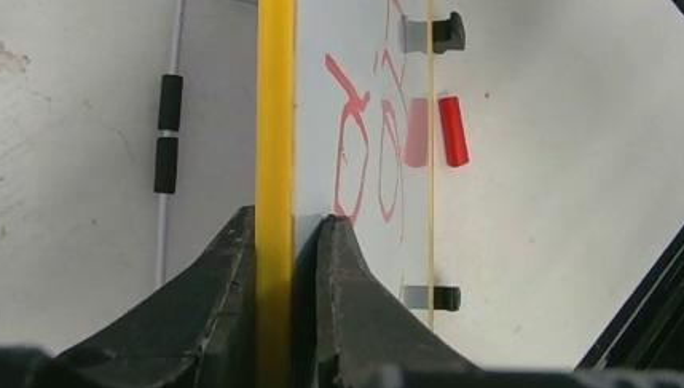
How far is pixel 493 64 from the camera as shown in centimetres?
44.5

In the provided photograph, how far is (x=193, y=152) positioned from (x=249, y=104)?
4.0 cm

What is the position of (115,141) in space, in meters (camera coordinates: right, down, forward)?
(-0.105, -0.024, 0.315)

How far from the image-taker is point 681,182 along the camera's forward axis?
1.824 feet

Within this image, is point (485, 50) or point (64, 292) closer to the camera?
point (64, 292)

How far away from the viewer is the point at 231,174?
0.346 m

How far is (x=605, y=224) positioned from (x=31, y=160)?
1.267 ft

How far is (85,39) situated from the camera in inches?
12.10

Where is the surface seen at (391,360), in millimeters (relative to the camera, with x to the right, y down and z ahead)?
(5, 18, 76)

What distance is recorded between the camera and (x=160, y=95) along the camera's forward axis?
32.6cm

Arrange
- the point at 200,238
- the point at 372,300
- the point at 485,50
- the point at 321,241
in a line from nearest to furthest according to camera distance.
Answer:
1. the point at 372,300
2. the point at 321,241
3. the point at 200,238
4. the point at 485,50

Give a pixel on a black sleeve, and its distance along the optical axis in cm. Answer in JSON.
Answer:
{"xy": [166, 165], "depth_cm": 32.4}

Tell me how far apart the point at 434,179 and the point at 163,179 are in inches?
6.53

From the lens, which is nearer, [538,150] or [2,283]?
[2,283]

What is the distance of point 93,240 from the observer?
1.014ft

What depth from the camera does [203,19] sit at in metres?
0.338

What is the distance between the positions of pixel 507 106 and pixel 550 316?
0.143m

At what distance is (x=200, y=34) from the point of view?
33.7 cm

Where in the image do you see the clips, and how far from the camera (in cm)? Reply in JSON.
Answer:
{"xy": [448, 32], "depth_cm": 38.1}
